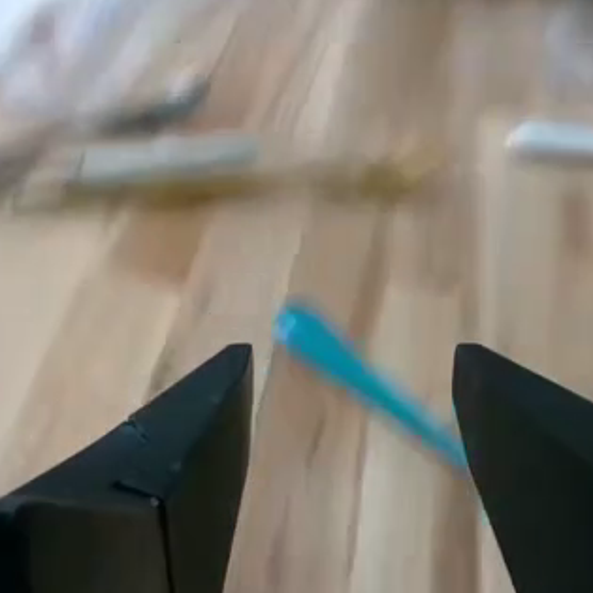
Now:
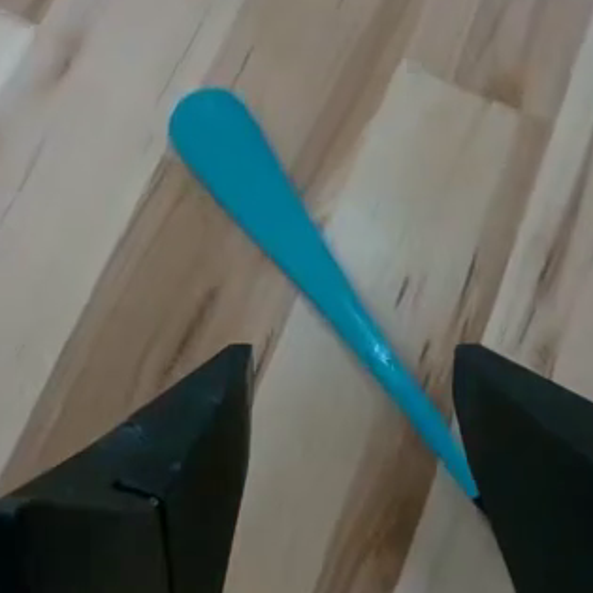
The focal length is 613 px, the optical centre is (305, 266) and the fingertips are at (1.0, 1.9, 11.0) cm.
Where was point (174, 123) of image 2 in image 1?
[275, 329]
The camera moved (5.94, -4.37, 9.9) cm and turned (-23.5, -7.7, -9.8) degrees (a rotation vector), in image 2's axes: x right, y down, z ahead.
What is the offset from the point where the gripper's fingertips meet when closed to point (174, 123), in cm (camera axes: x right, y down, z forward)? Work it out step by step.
Same point in image 1: (275, 329)
Lens distortion: small
With the camera's turn undone = (275, 329) rotated by (23.5, 7.7, 9.8) degrees = (371, 73)
Parallax in x = 371 − 174 = 197 px
Pixels from centre = 371 − 305 = 66 px
Depth = (focal length × move right − pixels from centre × move ahead) / parallax = (613 × 5.94 − 66 × 9.9) / 197 = (3641.22 − 653.4) / 197 = 2987.82 / 197 = 15.2 cm
Right of the camera = (x − centre x) × depth / focal length = (174 − 305) × 15.2 / 613 = -3.2 cm
Down from the camera = (y − centre y) × depth / focal length = (123 − 266) × 15.2 / 613 = -3.5 cm
Offset = (right, down, depth) − fingertips = (-3.2, -3.5, 15.2) − (1.0, 1.9, 11.0) = (-4.2, -5.4, 4.2) cm
Between the fingers? no
